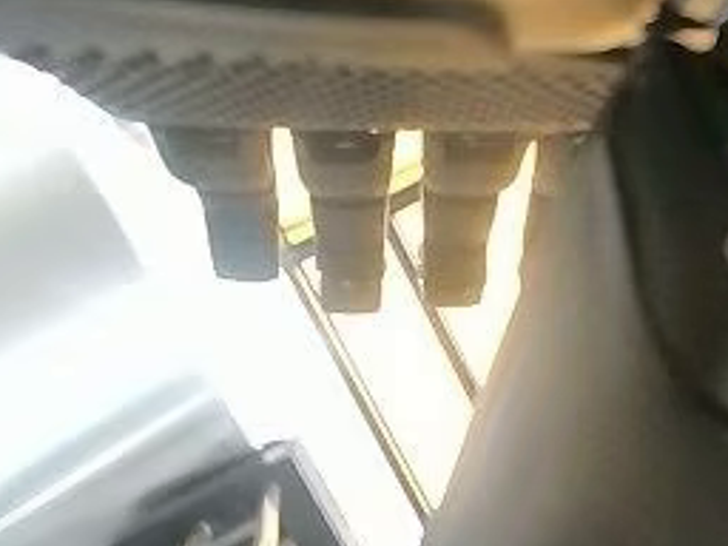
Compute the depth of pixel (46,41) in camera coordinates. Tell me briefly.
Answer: The camera's distance to pixel (46,41) comes out to 7.1 cm.
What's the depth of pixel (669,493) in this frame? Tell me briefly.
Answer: The distance from the camera to pixel (669,493) is 5.9 cm.
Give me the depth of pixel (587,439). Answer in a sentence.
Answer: Seen from the camera, pixel (587,439) lies at a depth of 6.2 cm.
